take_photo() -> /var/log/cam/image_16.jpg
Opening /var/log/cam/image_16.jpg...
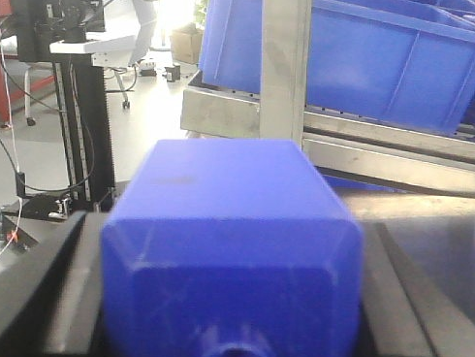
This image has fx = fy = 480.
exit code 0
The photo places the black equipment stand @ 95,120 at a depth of 1.22 m.
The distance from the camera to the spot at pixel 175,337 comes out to 0.08 m.
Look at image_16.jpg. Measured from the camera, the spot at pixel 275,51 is 0.64 m away.
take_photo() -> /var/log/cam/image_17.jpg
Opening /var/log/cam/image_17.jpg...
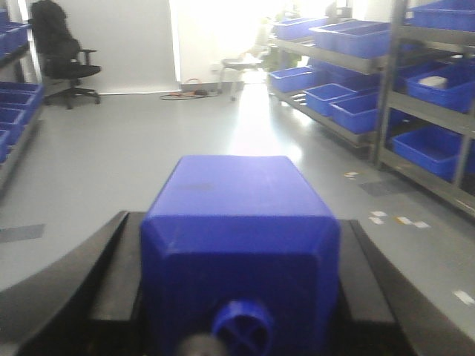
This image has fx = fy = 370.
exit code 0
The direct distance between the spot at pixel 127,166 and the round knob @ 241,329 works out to 2.78 m.
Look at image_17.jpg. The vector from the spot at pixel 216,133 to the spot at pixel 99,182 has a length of 1.25 m.
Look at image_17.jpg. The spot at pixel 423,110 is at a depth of 2.14 m.
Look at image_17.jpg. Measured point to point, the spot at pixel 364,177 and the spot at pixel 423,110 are 0.59 m apart.
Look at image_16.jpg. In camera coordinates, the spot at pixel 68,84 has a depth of 1.18 m.
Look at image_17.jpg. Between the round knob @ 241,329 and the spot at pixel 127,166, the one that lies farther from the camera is the spot at pixel 127,166.
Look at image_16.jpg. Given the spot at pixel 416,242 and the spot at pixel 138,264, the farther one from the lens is the spot at pixel 416,242.
